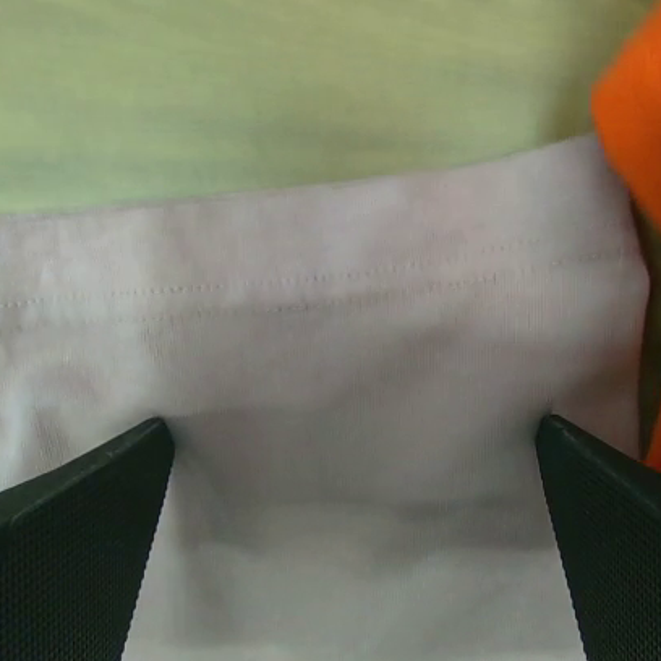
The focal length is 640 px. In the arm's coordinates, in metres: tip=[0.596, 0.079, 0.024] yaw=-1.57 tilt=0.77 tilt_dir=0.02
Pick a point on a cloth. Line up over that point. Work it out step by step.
Cloth: at (355, 350)
Where the gripper would land: (350, 429)
Gap right in the image: about 0.002 m
Gap up in the image: about 0.018 m
Image right, in the arm's axes = (cos(yaw), sin(yaw)) = (cos(-1.57), sin(-1.57)) = (0.001, -1.000)
Image up, in the arm's axes = (-sin(yaw), cos(yaw)) = (1.000, 0.001)
Move = gap right * image right + gap up * image up = 0.002 * (0.001, -1.000) + 0.018 * (1.000, 0.001) = (0.018, -0.002) m
New position = tip + move = (0.596, 0.079) + (0.018, -0.002) = (0.614, 0.077) m
Length of the move = sqrt(0.018^2 + (-0.002)^2) = 0.018 m
Lined up before the move (within 0.02 m)? 0.018 < 0.02, so yes
